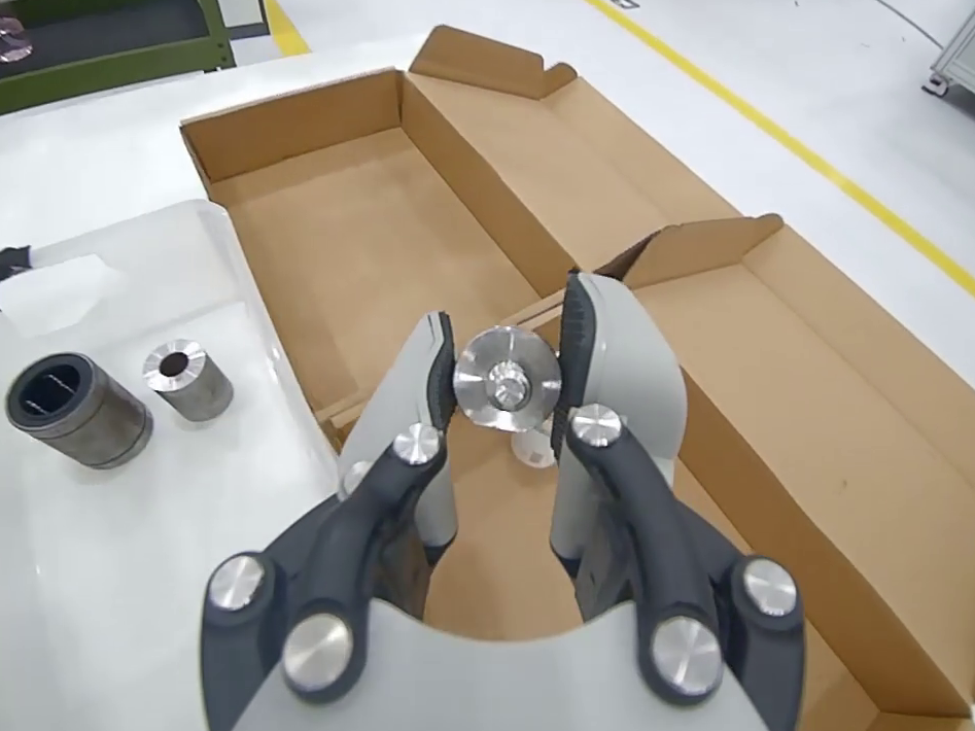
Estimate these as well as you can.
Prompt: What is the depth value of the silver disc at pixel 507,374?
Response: 11.3 centimetres

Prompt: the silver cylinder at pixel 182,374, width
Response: 3.7 centimetres

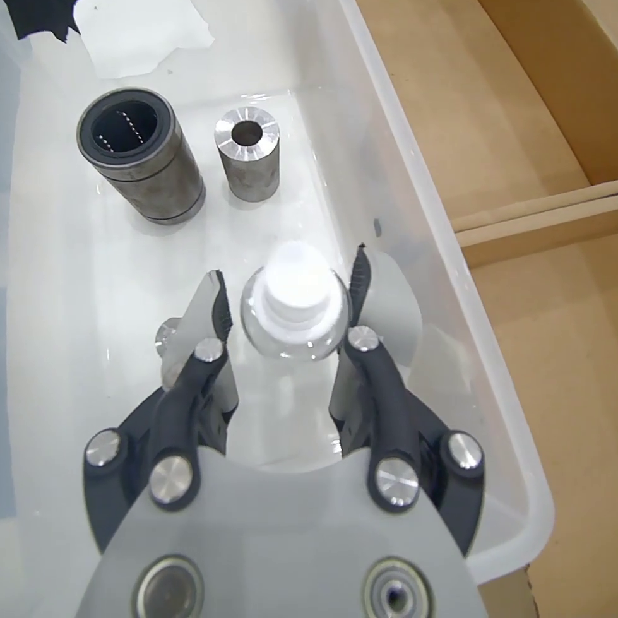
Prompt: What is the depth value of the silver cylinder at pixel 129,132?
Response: 17.7 centimetres

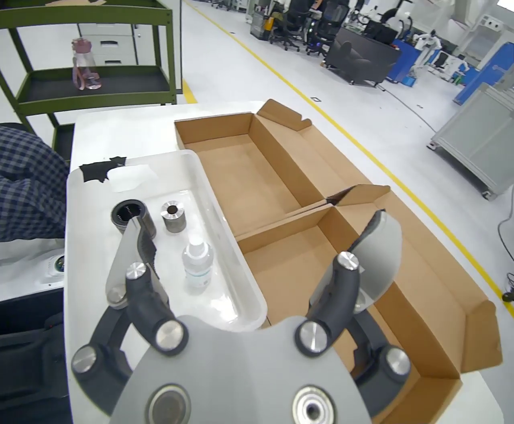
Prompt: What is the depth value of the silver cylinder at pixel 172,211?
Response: 33.8 centimetres

